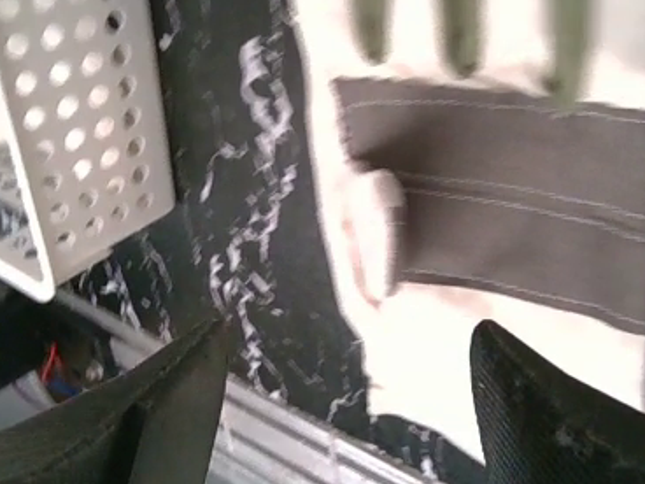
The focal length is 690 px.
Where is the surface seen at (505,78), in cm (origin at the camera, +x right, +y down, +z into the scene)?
(5.7, -5.1, 21.0)

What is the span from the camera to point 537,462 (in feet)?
0.306

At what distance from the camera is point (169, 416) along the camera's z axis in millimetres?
102

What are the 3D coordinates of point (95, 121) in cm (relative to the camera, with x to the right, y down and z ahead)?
(-10.1, -5.4, 31.3)

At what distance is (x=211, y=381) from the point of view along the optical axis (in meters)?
0.132

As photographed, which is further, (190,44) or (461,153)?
(190,44)

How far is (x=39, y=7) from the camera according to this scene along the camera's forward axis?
0.905 feet

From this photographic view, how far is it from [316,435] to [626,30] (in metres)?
0.275

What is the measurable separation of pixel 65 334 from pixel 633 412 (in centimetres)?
49.6

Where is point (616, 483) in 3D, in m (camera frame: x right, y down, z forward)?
(0.029, 0.024, 0.065)

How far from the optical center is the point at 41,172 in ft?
0.971

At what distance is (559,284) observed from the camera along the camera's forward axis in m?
0.232

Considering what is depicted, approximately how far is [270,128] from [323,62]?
0.057m

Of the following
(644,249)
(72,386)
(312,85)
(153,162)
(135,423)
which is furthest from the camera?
(72,386)

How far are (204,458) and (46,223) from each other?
0.209 m

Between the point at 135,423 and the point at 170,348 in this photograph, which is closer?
the point at 135,423

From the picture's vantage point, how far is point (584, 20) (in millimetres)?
184

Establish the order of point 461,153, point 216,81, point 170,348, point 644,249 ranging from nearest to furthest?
point 170,348 < point 644,249 < point 461,153 < point 216,81

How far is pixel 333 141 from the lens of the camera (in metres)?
0.268

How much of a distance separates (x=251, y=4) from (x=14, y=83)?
0.323 feet

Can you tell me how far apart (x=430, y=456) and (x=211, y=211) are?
0.537ft

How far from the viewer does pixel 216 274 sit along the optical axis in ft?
1.241

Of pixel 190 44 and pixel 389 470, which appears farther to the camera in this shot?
pixel 389 470
